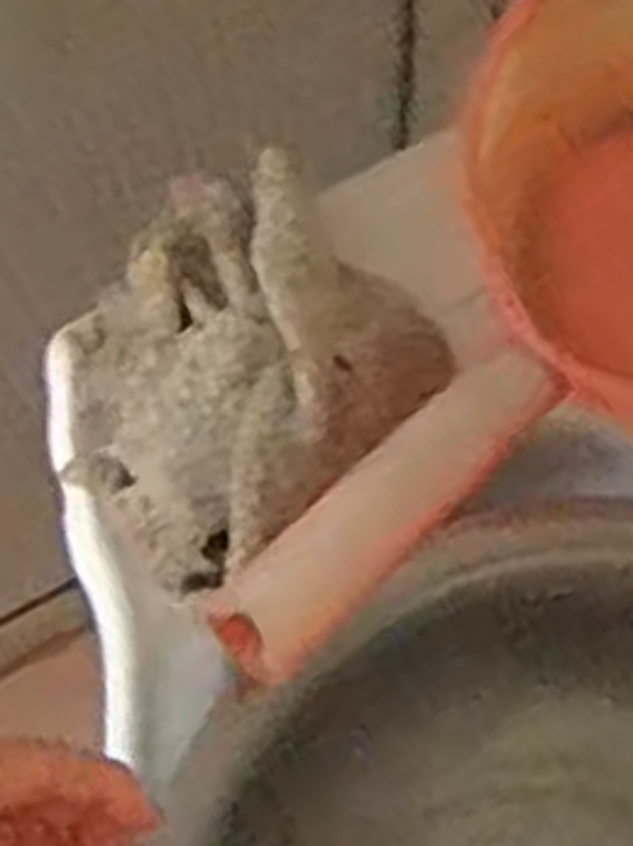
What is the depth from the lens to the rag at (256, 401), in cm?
55.6
